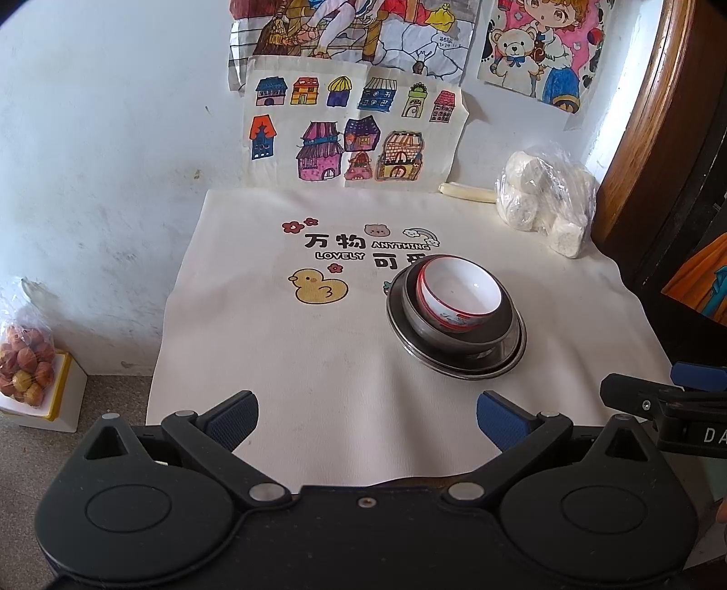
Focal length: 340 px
### What's the camera's distance to the surface at 417,223?
531 millimetres.

### What's the distance to the surface at 346,71 from the camera position?
424 millimetres.

### Distance between the surface at 476,371 and the surface at 371,422 please
113 millimetres.

### The surface at 417,223 is how far from the surface at 274,312?
284 millimetres.

### How far is the surface at 346,71 to the surface at 425,315?
393 millimetres.

